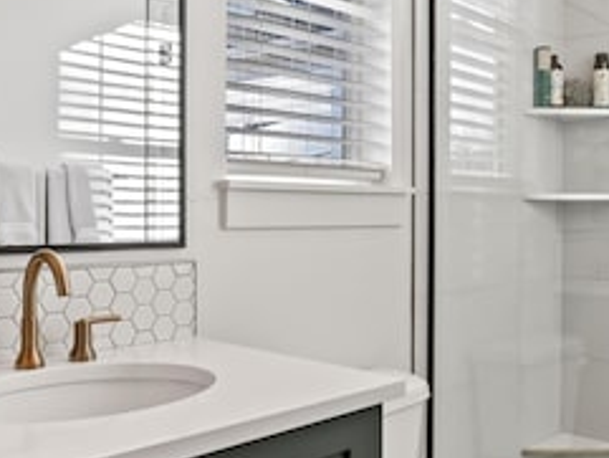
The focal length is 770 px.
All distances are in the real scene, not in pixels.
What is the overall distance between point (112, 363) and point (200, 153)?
0.52 m

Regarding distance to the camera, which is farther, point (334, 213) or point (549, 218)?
point (549, 218)

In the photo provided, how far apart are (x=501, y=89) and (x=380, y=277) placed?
76 centimetres

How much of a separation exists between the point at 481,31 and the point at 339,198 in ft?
2.63

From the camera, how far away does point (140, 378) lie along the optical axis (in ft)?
4.50

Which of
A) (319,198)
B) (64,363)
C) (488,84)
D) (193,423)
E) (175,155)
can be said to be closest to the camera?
(193,423)

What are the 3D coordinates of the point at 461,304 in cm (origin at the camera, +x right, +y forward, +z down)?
(48, 235, 23)

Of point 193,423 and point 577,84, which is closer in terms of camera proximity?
point 193,423

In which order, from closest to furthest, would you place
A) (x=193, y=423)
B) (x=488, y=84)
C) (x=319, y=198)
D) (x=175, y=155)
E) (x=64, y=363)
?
(x=193, y=423), (x=64, y=363), (x=175, y=155), (x=319, y=198), (x=488, y=84)

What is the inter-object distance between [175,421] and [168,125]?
78 centimetres

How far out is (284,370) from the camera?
1312mm

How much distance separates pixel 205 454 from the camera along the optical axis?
0.99 meters

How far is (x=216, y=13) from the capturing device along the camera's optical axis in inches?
67.4

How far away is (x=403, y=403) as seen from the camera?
72.5 inches

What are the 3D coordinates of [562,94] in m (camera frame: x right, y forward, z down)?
(0.84, 2.49, -0.44)

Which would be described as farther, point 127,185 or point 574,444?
point 574,444

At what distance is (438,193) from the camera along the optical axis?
2.30m

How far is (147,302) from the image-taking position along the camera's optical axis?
1.58 meters

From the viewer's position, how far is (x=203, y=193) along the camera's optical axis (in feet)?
5.56

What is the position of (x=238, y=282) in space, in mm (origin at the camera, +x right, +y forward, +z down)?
(-148, 1766, 119)

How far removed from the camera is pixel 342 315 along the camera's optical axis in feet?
6.64

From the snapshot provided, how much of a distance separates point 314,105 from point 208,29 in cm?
38

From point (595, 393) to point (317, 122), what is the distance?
4.30ft
